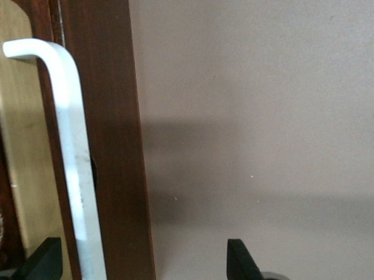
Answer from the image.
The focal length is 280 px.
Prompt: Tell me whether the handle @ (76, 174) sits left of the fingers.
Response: Yes.

